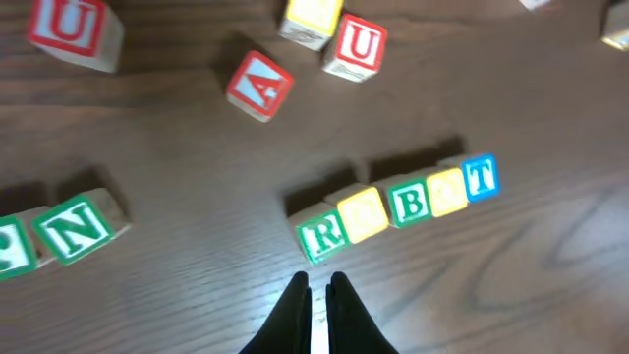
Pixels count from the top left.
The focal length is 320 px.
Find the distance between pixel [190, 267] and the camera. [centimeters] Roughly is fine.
It's roughly 21 cm from the lens.
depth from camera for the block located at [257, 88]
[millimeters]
I'd estimate 187 mm.
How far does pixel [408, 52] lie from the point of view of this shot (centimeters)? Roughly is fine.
That's 25 cm.
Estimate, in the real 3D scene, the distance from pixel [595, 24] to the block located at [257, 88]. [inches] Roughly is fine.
Estimated: 13 in.
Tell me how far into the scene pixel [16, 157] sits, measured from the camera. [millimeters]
Somewhere near 182 mm.
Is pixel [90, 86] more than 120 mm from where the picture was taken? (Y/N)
Y
